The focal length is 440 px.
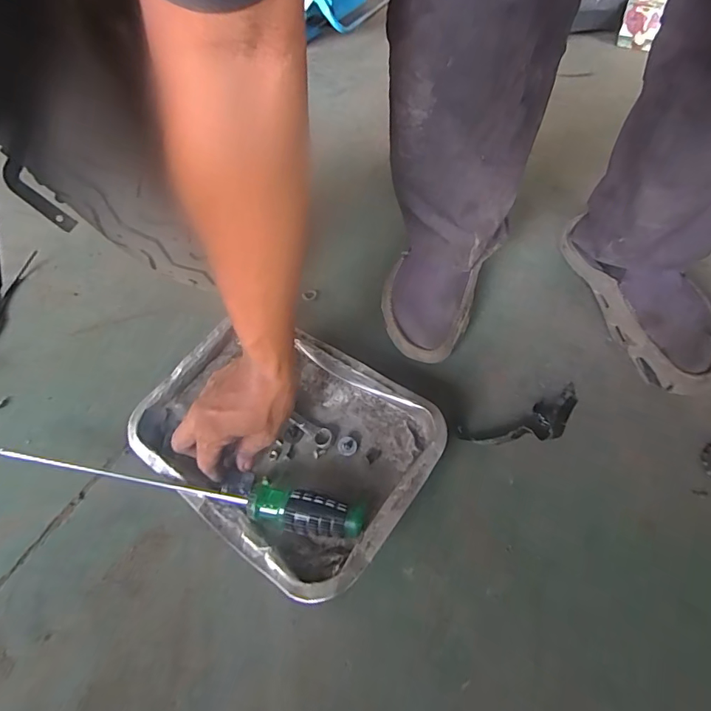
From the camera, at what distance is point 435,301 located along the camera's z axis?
20.44 inches

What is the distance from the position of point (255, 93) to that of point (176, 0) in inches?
2.05

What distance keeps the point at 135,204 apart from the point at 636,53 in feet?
4.059

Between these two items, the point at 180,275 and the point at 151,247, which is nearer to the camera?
the point at 151,247

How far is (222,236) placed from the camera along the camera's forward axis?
0.942ft

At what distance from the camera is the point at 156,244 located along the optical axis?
40.9cm

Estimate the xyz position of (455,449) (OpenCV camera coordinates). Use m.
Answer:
(0.104, 0.092, 0.458)

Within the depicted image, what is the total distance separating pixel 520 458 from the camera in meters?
0.449

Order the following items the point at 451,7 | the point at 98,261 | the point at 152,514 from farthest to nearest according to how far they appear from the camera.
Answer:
1. the point at 98,261
2. the point at 152,514
3. the point at 451,7

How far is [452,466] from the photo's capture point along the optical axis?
17.71 inches

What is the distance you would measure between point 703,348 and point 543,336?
0.534ft

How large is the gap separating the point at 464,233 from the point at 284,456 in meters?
0.304

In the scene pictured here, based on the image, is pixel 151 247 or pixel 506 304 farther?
pixel 506 304

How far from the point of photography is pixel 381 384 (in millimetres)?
480

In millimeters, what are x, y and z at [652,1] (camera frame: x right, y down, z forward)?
(709, -843, 925)

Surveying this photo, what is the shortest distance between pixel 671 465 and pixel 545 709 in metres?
0.233

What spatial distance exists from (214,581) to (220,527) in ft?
0.140

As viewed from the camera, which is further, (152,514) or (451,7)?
(152,514)

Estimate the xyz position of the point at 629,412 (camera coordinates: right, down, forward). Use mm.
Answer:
(292, 58, 460)

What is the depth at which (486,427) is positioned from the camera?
0.474 meters

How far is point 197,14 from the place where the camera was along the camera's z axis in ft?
0.616

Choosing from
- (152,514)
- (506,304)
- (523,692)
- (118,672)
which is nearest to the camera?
(523,692)

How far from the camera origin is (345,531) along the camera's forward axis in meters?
0.407
